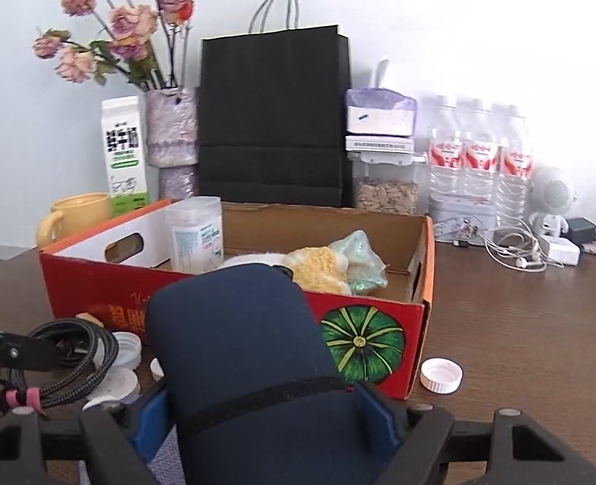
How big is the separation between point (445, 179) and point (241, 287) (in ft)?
1.904

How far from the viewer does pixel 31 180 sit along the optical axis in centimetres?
99.1

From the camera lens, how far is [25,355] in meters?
0.164

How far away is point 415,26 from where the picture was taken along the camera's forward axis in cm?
62.6

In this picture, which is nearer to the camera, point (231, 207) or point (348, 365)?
point (348, 365)

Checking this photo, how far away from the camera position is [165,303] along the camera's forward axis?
0.138 meters

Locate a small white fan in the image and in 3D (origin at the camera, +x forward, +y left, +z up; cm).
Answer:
[550,202], at (58.5, -42.9, 8.0)

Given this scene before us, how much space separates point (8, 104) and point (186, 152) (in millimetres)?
754

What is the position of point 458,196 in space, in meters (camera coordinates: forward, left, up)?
(0.610, -0.258, 0.078)

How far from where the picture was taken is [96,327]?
0.271m

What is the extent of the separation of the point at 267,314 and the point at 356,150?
481 mm

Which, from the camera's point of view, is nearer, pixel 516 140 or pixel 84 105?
pixel 516 140

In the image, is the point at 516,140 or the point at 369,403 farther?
the point at 516,140

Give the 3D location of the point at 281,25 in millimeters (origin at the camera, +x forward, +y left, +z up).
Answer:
(684, 23, 412)

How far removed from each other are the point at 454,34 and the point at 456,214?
332mm

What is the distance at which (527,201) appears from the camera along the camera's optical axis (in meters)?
0.621

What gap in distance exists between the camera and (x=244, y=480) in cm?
9.6

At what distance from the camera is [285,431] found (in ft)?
0.350
